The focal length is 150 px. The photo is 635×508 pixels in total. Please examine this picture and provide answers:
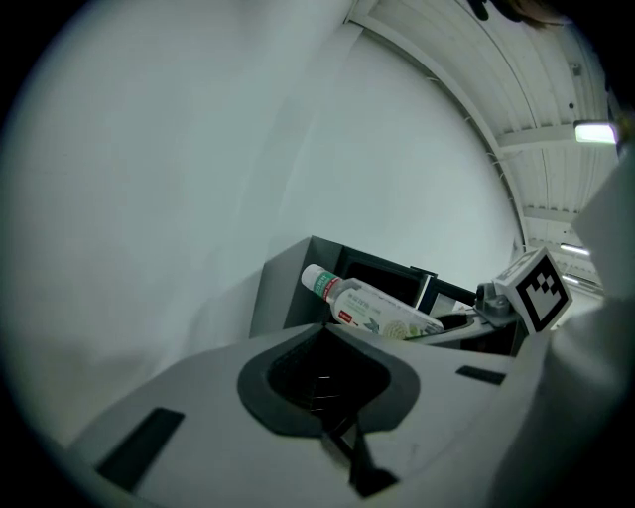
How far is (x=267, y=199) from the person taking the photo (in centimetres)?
56.3

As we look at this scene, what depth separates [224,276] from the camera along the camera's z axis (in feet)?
1.837

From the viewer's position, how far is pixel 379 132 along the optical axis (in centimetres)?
68.1

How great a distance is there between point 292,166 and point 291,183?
0.078 meters

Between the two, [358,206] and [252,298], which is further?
[358,206]

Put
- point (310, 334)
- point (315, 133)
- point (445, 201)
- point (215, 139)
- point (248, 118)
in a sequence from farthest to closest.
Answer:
1. point (445, 201)
2. point (315, 133)
3. point (248, 118)
4. point (215, 139)
5. point (310, 334)

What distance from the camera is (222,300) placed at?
0.571 meters

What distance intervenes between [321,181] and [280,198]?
0.222 meters

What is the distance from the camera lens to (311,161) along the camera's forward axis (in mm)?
629

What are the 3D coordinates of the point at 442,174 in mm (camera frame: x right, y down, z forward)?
(904, -567, 851)

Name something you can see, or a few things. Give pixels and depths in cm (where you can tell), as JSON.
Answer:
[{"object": "fridge", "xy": [283, 293], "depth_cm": 71.8}, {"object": "bottle", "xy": [377, 310]}]

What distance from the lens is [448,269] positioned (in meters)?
1.047

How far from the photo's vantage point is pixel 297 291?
2.245ft

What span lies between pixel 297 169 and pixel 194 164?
41.3 cm

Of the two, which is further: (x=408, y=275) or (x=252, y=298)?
(x=252, y=298)

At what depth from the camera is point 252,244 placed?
575 mm

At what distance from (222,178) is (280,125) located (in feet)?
1.102

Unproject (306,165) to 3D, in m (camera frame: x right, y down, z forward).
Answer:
(-0.061, -0.391, 0.628)
